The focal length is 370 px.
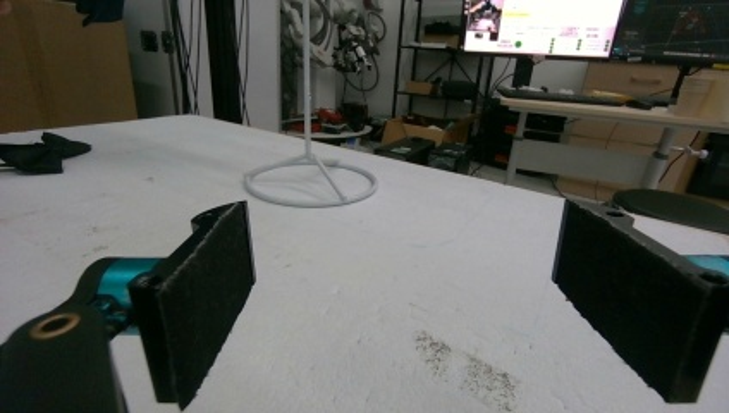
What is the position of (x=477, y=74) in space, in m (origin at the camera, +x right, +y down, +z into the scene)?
(0.865, -1.006, 2.822)

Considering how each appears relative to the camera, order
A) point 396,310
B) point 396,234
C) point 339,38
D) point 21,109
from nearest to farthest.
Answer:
point 396,310 < point 396,234 < point 21,109 < point 339,38

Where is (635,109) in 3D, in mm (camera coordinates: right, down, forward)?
(965, -348, 1311)

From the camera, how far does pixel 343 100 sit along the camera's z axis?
3363 millimetres

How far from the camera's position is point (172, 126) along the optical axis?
60.5 cm

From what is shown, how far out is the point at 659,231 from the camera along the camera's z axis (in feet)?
1.077

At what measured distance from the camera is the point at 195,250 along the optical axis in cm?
7.1

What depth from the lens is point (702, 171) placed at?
190.2 cm

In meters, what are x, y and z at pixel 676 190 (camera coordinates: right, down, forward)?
(1.640, -0.091, 1.935)

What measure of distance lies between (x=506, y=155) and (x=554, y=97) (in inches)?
52.32

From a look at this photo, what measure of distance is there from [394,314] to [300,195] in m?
0.189

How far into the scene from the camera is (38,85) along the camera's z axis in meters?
1.222

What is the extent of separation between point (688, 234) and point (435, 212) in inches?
8.68

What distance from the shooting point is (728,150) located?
1.870m

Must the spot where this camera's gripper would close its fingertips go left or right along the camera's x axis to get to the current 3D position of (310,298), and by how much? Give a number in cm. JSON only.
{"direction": "left", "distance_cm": 3.9}

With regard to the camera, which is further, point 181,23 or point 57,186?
point 181,23

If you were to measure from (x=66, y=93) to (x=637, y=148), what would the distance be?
2.686 meters

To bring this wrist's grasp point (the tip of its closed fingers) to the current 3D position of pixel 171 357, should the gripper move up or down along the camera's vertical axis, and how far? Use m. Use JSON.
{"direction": "down", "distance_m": 0.017}

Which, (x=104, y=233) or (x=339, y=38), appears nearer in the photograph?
(x=104, y=233)

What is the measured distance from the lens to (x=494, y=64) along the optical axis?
2845mm

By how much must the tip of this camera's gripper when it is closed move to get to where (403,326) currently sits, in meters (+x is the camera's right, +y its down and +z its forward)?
(0.012, 0.055, 0.086)

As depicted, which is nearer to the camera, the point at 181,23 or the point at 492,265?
the point at 492,265

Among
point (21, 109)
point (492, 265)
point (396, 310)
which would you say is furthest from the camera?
point (21, 109)

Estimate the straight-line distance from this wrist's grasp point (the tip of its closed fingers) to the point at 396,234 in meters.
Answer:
0.186

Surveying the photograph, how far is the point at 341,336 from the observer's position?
0.188 meters

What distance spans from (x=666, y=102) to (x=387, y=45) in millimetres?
2154

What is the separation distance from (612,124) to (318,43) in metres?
2.053
